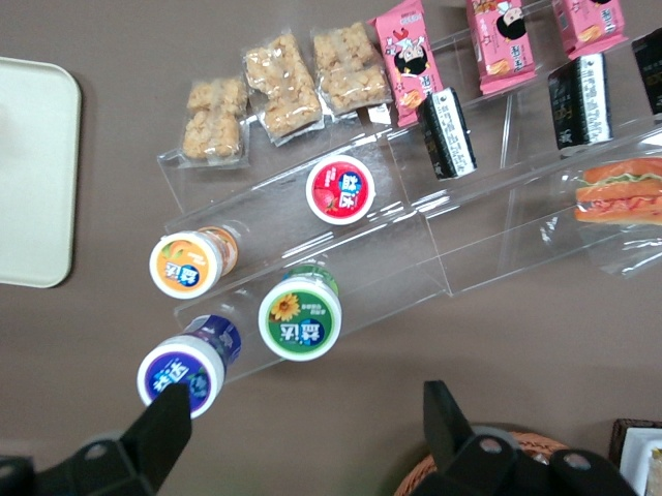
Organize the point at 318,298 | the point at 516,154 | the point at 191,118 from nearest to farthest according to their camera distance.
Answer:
the point at 318,298 < the point at 191,118 < the point at 516,154

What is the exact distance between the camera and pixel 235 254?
15.65 inches

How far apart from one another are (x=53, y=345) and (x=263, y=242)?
0.993ft

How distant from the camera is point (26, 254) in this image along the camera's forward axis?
1.604 feet

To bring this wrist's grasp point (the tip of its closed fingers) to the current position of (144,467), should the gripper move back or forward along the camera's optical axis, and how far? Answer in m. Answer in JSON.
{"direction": "back", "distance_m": 0.048}

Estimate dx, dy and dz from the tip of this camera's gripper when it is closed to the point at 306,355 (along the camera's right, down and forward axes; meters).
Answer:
(-0.009, 0.018, 0.109)

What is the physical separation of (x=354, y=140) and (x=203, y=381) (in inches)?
12.48

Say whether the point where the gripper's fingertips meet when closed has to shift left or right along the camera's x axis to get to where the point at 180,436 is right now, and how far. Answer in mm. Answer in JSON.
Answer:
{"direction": "left", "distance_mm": 42}

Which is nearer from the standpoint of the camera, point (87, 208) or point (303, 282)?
point (303, 282)

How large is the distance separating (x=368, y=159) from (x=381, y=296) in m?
0.17

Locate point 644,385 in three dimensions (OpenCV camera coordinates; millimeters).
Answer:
(398, 177, 508)

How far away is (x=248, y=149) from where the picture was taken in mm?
474

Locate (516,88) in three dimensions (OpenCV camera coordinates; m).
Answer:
(0.213, -0.189, 0.464)

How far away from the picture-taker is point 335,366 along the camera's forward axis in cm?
50.6

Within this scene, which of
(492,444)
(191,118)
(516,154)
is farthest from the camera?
(516,154)

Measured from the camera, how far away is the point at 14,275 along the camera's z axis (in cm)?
49.1

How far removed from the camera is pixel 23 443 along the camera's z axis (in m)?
0.52

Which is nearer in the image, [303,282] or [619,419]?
[303,282]

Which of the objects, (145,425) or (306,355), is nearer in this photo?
(145,425)

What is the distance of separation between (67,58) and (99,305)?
30.0 centimetres

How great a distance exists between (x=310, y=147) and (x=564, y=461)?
426mm

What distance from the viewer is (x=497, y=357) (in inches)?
19.89

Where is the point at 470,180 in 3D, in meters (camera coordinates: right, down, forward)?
(0.161, -0.082, 0.477)

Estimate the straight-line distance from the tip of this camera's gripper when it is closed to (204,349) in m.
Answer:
0.14

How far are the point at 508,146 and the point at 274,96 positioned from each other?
10.98 inches

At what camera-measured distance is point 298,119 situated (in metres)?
0.42

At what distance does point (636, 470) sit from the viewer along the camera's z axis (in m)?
0.48
